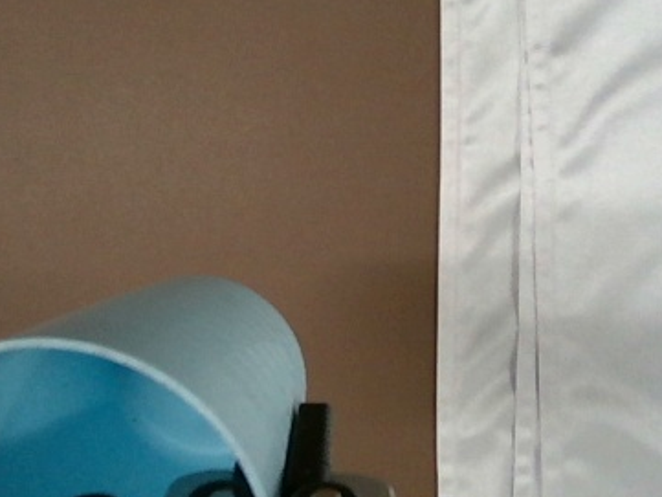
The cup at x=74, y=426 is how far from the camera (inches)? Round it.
Roughly 7 in
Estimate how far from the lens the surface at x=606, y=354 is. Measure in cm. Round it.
Roughly 39 cm
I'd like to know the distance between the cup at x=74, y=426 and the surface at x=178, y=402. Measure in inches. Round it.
Roughly 1 in
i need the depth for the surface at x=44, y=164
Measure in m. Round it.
Roughly 0.40 m
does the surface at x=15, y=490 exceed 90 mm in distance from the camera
Yes
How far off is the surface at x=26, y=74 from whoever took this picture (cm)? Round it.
Roughly 40 cm
